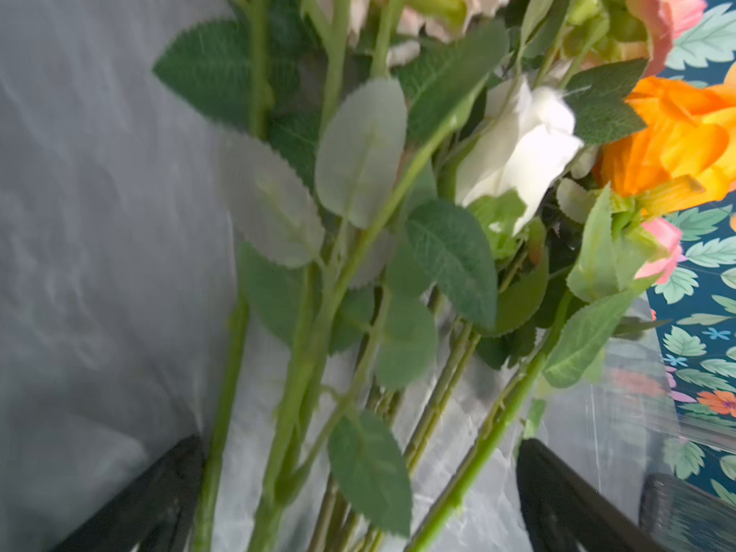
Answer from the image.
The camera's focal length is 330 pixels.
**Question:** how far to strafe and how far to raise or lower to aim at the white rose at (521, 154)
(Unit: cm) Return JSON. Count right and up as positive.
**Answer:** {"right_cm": 6.0, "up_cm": 7.0}

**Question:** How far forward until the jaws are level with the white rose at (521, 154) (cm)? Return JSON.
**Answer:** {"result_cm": 6.3}

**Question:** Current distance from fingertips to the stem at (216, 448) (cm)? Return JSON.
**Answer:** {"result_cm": 4.4}

